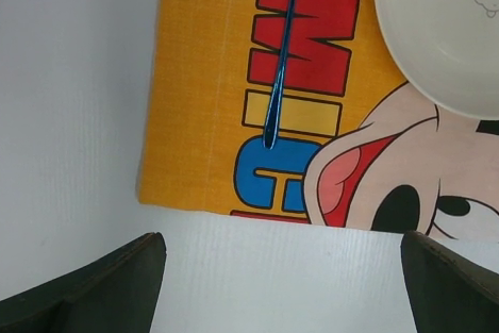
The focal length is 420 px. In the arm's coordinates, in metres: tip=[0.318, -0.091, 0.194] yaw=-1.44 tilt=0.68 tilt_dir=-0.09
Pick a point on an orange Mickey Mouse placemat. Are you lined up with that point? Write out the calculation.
Orange Mickey Mouse placemat: pixel (366, 156)
Going straight down, the gripper lands at: (243, 168)
Gap right in the image ≈ 0.098 m
Gap up in the image ≈ 0.007 m
Image right, in the arm's axes = (cos(yaw), sin(yaw)) = (cos(-1.44), sin(-1.44)) = (0.130, -0.991)
Image up, in the arm's axes = (-sin(yaw), cos(yaw)) = (0.991, 0.130)
Move = gap right · image right + gap up · image up = 0.098 · (0.130, -0.991) + 0.007 · (0.991, 0.130) = (0.020, -0.096) m
Target = tip + move = (0.318, -0.091) + (0.020, -0.096) = (0.338, -0.187) m
Length of the move = √(0.020² + (-0.096)²) = 0.098 m
Lined up (within 0.02 m)? 0.098 ≥ 0.02, so no
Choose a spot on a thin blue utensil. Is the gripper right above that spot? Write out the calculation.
Thin blue utensil: pixel (271, 125)
Going straight down, the gripper lands at: (243, 168)
Gap right in the image ≈ 0.022 m
Gap up in the image ≈ 0.033 m
Image right, in the arm's axes = (cos(yaw), sin(yaw)) = (cos(-1.44), sin(-1.44)) = (0.130, -0.991)
Image up, in the arm's axes = (-sin(yaw), cos(yaw)) = (0.991, 0.130)
Move = gap right · image right + gap up · image up = 0.022 · (0.130, -0.991) + 0.033 · (0.991, 0.130) = (0.036, -0.018) m
Target = tip + move = (0.318, -0.091) + (0.036, -0.018) = (0.354, -0.109) m
Length of the move = √(0.036² + (-0.018)²) = 0.040 m
Lined up (within 0.02 m)? 0.040 ≥ 0.02, so no
